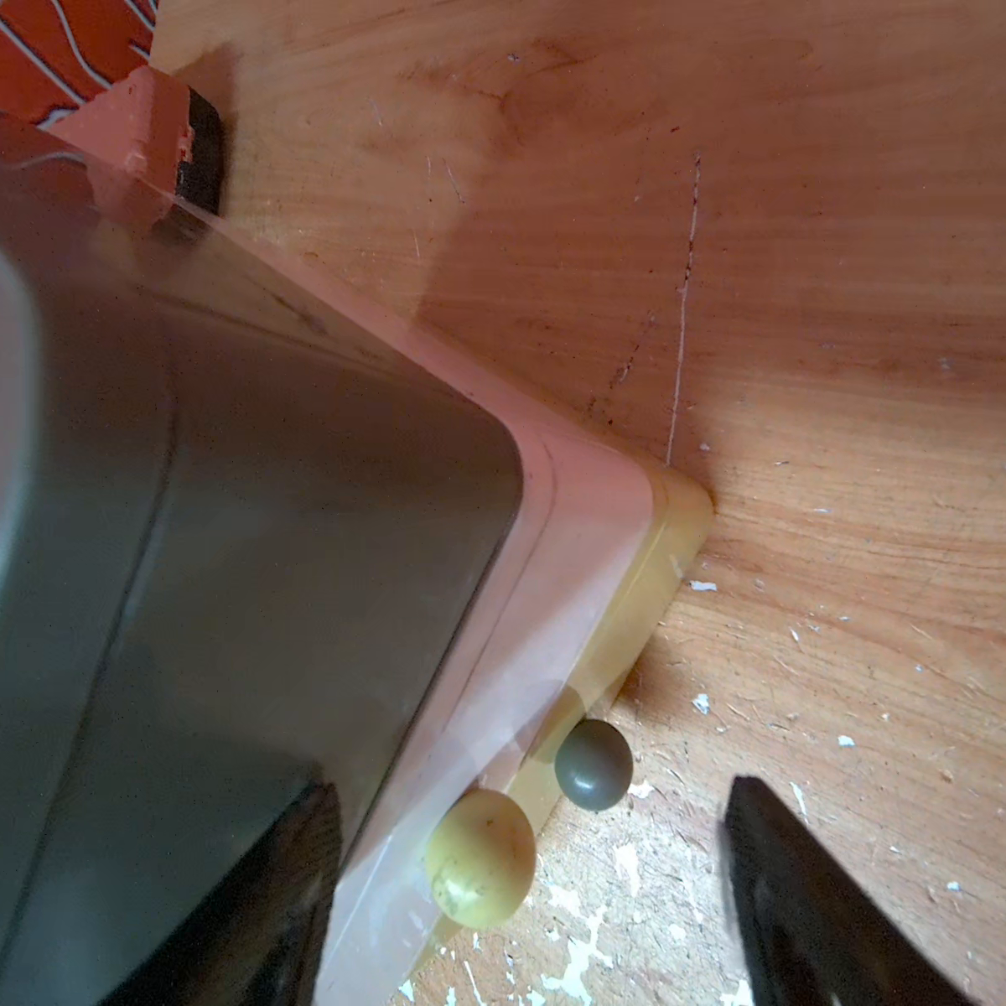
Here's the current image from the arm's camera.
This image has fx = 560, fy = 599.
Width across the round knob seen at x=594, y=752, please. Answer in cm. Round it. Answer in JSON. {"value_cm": 3}
